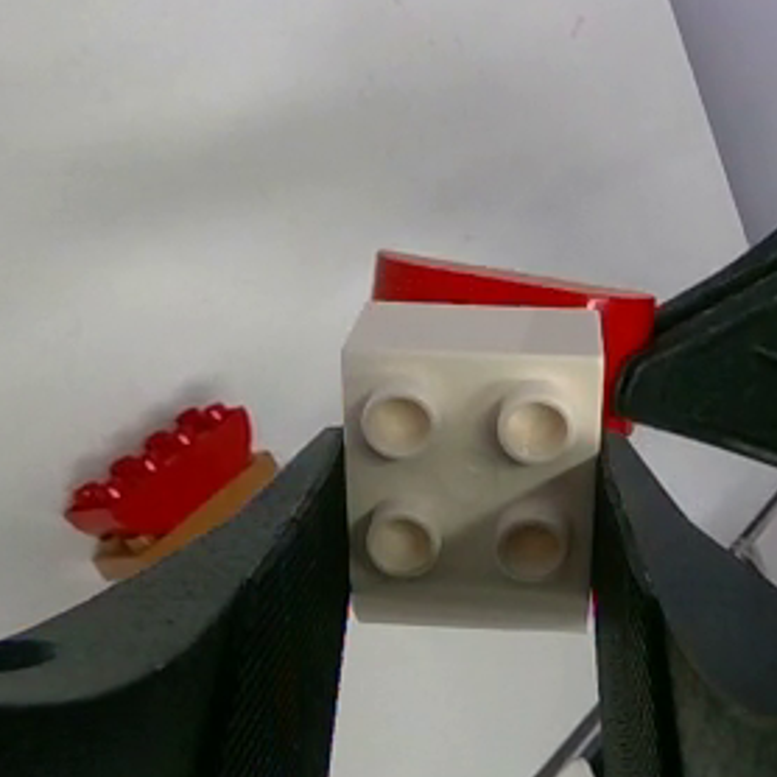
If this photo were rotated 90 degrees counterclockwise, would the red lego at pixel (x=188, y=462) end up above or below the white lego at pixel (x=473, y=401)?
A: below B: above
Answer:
A
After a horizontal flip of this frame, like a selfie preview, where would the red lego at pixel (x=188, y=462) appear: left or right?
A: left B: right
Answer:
B
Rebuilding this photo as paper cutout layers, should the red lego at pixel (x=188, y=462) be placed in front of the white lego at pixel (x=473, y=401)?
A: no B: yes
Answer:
A
